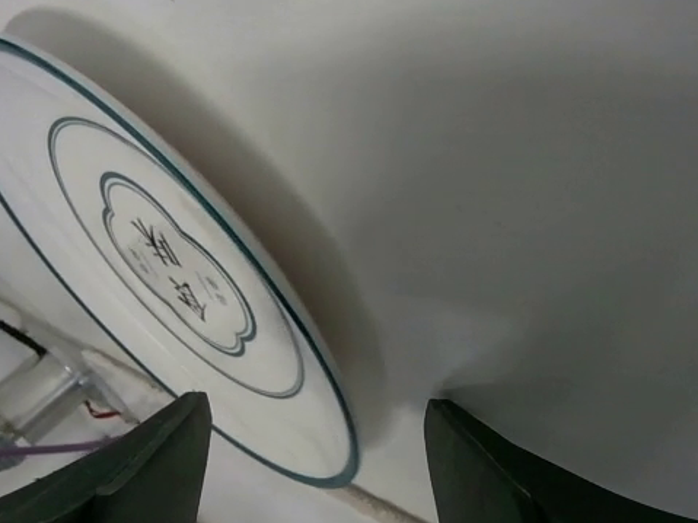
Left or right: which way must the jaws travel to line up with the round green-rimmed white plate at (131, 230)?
left
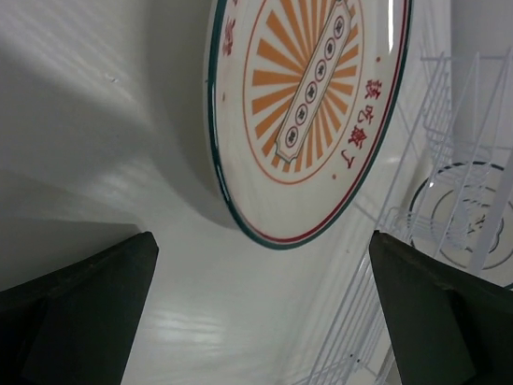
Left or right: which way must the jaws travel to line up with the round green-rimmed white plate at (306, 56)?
right
